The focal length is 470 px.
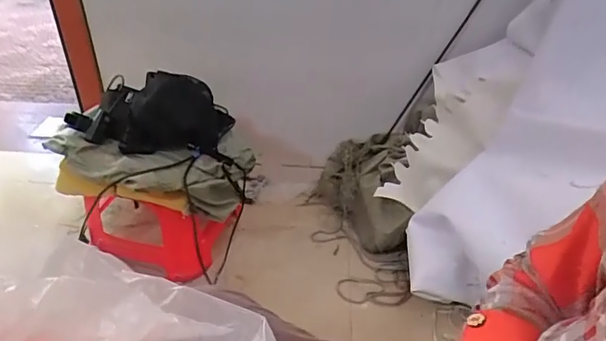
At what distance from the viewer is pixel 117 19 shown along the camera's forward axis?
3.435 feet

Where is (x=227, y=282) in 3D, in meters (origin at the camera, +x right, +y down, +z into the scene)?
(-0.173, 0.258, 1.079)

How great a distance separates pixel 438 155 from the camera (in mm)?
1202

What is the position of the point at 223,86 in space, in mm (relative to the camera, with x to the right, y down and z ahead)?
(-197, -207, 1154)

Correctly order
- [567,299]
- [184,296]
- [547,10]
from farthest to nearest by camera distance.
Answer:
[547,10]
[184,296]
[567,299]

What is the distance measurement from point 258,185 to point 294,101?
26.2cm

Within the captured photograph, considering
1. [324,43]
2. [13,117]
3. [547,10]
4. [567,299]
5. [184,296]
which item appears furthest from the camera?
[13,117]

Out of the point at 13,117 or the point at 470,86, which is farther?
the point at 13,117

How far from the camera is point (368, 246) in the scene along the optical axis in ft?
3.919

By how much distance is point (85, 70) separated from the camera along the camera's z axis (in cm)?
132.0

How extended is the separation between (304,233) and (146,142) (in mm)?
499

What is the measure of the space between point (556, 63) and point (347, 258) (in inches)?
27.10

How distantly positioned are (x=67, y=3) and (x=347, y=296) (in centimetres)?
98.6

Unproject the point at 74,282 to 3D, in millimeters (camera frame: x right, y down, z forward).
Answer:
(-160, 79, 328)

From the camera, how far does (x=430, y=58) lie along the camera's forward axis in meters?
1.613

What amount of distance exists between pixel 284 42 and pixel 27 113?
1.250 m

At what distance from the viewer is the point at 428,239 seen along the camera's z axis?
1019 millimetres

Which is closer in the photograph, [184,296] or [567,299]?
[567,299]

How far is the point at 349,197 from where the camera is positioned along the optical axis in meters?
1.235

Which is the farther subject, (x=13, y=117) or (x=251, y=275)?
(x=13, y=117)

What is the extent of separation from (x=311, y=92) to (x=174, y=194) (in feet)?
1.627

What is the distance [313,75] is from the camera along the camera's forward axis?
3.702 ft

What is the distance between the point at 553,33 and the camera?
1.115 meters
